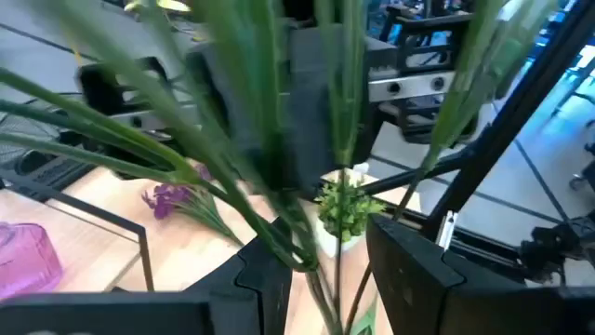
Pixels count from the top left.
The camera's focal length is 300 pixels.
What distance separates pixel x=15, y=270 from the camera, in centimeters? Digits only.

25.7

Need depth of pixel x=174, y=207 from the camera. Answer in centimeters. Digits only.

58.2

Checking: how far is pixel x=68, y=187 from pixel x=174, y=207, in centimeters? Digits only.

21.3

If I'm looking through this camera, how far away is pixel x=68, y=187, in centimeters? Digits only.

58.2

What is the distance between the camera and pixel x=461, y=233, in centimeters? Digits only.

67.4

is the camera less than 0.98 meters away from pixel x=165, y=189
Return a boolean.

True

